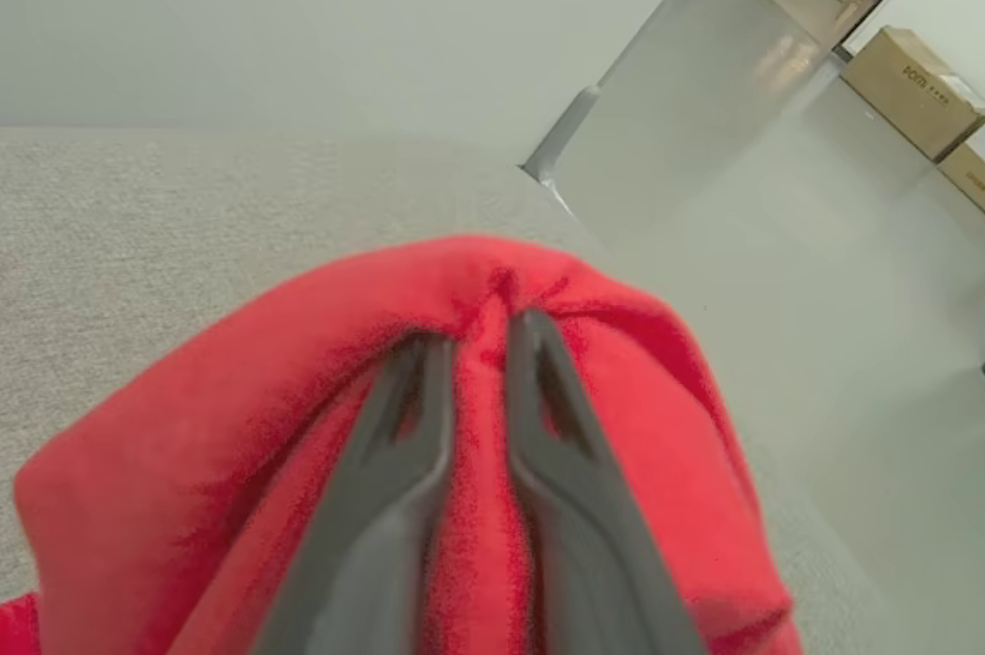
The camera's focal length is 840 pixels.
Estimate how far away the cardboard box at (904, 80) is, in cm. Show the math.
Real span: about 59.2 cm
Edge pixels: (866, 44), (964, 138)
Span in pixels = sqrt((964 - 866)^2 + (138 - 44)^2) = 136 px
Distance from the camera = focal length * real span / span in pixels = 840 * 59.2 / 136 = 365.6 cm
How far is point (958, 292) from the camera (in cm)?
261.8
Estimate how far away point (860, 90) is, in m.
3.773
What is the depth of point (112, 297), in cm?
33.1
